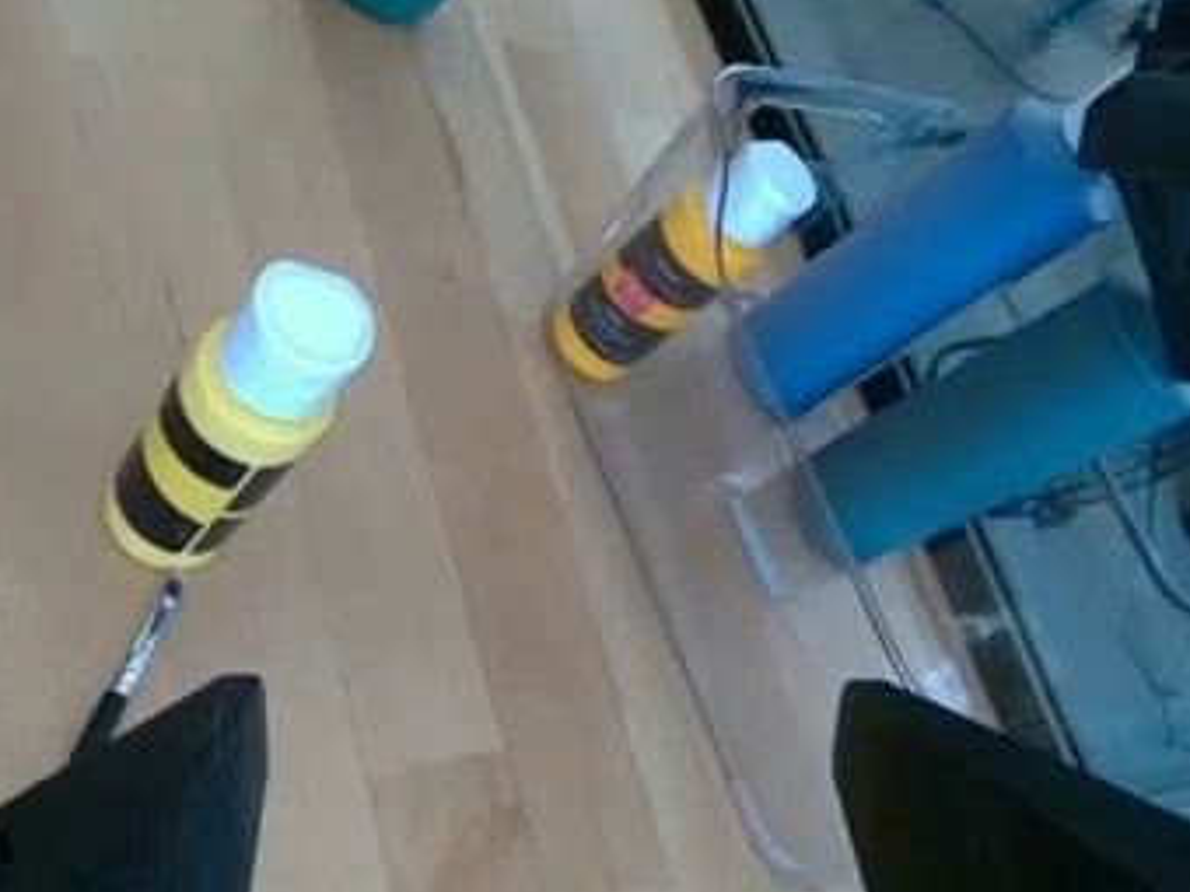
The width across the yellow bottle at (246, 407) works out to 3.1 cm.
